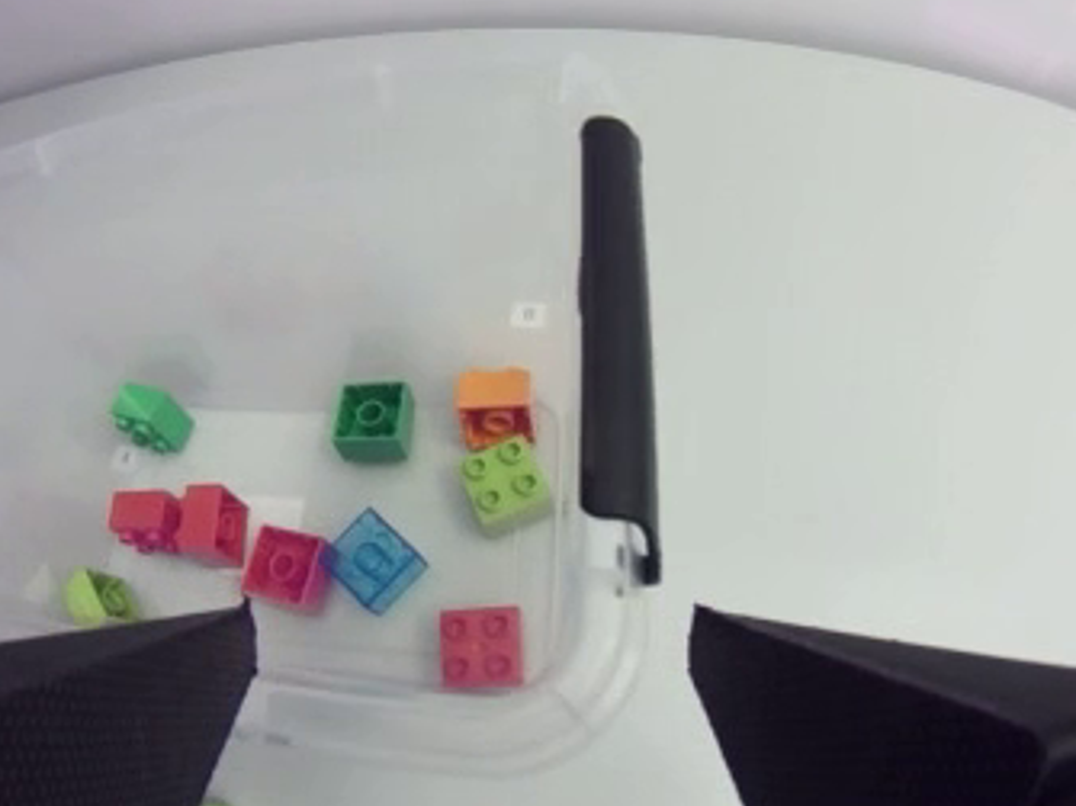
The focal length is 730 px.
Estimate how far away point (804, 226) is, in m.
0.366
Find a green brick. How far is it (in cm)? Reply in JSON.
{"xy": [499, 473], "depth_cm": 30.7}
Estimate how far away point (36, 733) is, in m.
0.052
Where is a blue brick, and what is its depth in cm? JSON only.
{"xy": [370, 557], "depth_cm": 30.3}
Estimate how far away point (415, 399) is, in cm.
34.6
